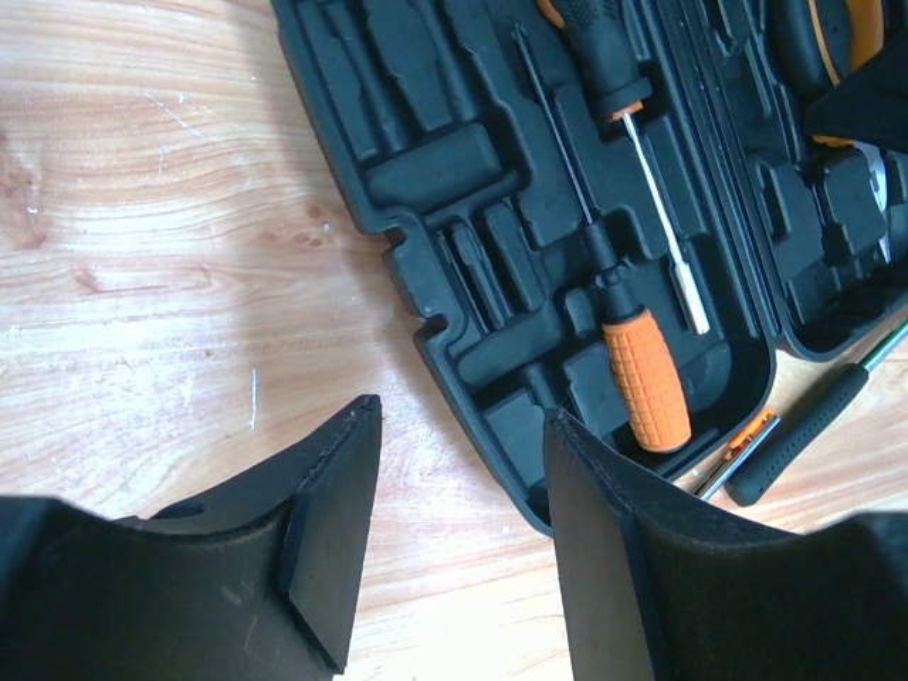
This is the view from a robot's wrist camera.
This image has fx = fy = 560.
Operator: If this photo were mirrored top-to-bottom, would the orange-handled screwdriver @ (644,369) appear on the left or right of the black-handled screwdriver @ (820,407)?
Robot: Left.
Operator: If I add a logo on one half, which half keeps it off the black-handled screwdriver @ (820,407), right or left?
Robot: Left.
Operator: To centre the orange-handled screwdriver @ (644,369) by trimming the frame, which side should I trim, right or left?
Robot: Left.
